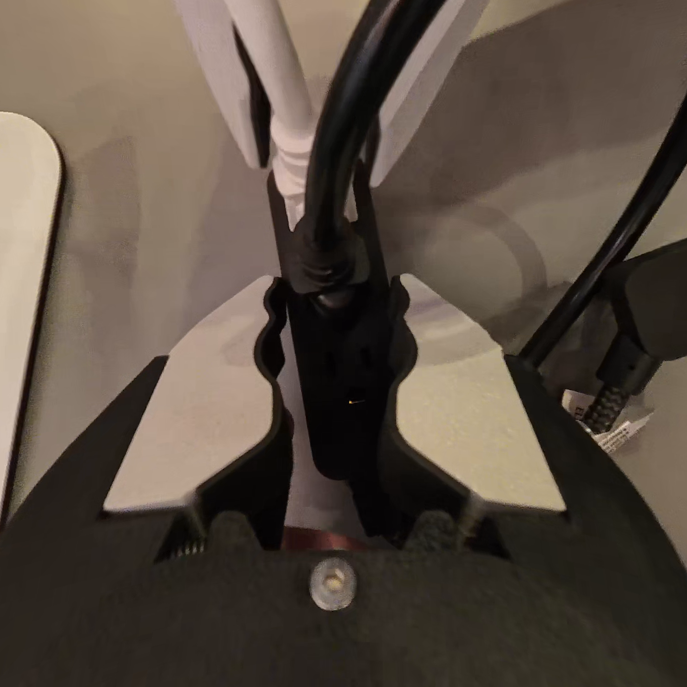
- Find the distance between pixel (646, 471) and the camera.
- Approx. 16.0 centimetres.
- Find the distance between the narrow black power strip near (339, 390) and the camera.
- Approx. 13.6 centimetres.
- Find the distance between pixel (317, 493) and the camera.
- Approx. 16.2 centimetres.
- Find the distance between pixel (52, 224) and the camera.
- Approx. 16.4 centimetres.
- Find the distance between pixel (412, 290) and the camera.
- Approx. 11.4 centimetres.
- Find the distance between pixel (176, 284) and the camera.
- Approx. 16.5 centimetres.
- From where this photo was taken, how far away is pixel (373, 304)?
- Approx. 13.1 centimetres.
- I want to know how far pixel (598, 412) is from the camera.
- Approx. 14.1 centimetres.
